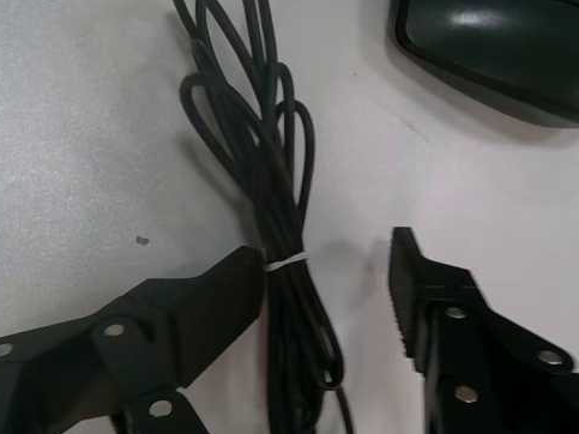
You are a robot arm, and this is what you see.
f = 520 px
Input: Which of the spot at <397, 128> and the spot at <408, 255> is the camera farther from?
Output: the spot at <397, 128>
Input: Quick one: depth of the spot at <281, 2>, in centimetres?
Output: 18.9 cm
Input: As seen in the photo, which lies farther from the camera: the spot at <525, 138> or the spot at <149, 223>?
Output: the spot at <525, 138>
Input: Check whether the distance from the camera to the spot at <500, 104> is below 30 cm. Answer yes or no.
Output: yes
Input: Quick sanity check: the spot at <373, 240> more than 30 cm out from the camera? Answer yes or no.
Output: no
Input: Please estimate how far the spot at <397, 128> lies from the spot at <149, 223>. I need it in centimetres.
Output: 9.8 cm
